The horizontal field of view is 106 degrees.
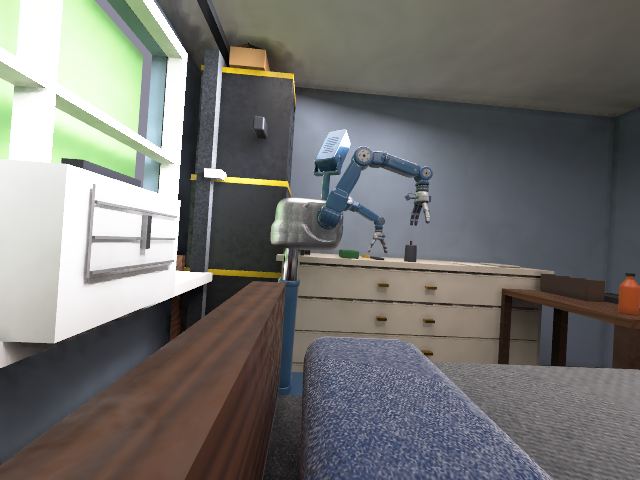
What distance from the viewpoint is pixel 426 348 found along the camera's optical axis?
70.00 inches

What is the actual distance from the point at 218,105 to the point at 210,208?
0.770 meters

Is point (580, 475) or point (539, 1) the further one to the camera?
point (539, 1)

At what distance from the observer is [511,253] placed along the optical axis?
2.472 m

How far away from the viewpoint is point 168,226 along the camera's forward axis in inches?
37.51

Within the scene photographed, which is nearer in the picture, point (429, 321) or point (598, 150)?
point (429, 321)

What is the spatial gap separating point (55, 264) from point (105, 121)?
89.4 centimetres

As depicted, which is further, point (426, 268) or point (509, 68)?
point (509, 68)

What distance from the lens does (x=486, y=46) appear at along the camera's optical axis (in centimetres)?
176.9

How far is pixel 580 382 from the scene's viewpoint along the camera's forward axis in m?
0.841

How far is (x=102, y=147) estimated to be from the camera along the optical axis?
1405 mm

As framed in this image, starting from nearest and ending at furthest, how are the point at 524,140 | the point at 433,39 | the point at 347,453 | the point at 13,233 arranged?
1. the point at 347,453
2. the point at 13,233
3. the point at 433,39
4. the point at 524,140

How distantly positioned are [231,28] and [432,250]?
2.485 meters

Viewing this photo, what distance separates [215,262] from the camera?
1808 millimetres

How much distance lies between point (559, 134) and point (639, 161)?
0.699 meters

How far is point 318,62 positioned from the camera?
6.657 ft

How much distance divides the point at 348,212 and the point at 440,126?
1.271 metres

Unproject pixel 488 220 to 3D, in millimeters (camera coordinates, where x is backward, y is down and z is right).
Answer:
(-2461, -197, 1700)

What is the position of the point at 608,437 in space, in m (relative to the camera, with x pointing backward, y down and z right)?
(-0.588, 0.476, 0.696)

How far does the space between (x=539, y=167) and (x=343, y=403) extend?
320.0 cm

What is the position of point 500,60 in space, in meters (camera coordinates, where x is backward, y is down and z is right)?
(-1.890, -1.390, 1.398)

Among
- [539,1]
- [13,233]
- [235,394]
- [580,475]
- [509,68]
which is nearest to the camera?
[235,394]

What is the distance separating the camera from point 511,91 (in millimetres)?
2241
